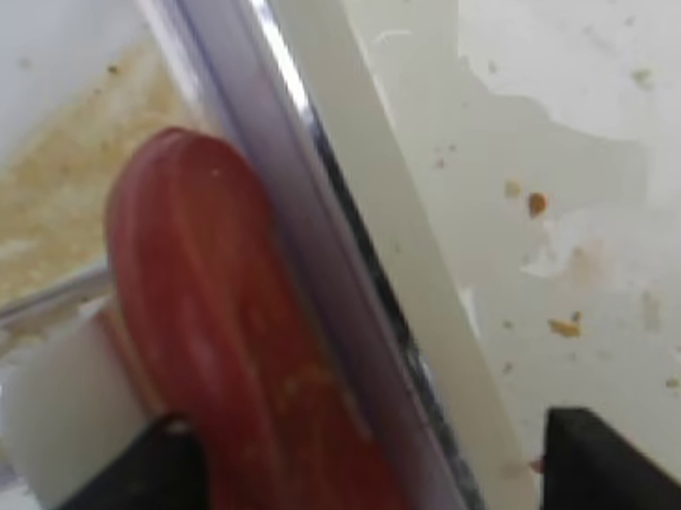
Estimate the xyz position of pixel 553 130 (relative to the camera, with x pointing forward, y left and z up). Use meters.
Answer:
(0.160, -0.038, 0.022)

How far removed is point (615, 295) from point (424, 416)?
0.043 metres

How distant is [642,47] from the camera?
15.5 centimetres

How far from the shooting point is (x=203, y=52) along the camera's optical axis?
0.160 meters

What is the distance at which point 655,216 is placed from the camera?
16.4 centimetres

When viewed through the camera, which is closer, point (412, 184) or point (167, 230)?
point (167, 230)

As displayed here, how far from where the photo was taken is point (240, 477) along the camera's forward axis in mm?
126

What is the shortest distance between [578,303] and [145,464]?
9.7 centimetres

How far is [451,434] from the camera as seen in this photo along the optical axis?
0.586 feet

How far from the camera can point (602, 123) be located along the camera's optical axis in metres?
0.159

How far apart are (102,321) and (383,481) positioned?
0.179 ft

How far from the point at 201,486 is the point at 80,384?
0.077ft

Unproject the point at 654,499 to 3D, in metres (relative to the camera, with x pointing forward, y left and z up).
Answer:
(0.090, -0.031, -0.025)

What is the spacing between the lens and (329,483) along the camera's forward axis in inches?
5.38

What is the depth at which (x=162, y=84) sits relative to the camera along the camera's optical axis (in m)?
0.163

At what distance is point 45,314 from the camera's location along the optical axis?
0.583ft

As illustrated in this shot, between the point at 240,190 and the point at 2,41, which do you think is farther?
the point at 2,41

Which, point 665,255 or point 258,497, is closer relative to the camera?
point 258,497

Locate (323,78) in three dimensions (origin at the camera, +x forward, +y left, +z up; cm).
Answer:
(16.0, 0.3, 3.1)

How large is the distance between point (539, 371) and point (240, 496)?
72mm

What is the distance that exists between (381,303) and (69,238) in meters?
0.060
